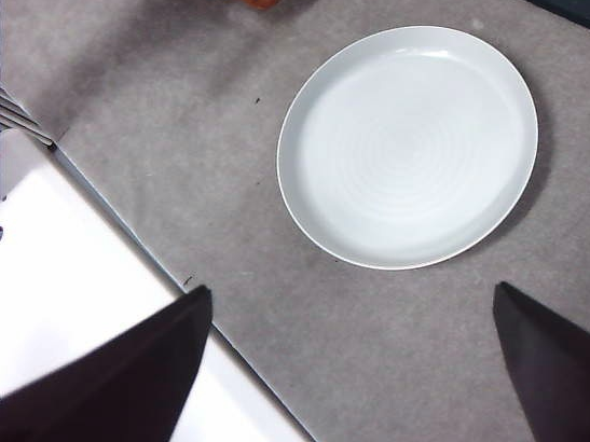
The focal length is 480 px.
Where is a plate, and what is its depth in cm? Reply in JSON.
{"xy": [407, 146], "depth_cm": 35.4}
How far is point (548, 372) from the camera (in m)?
0.09
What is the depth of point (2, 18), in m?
0.59
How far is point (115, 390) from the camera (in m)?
0.08
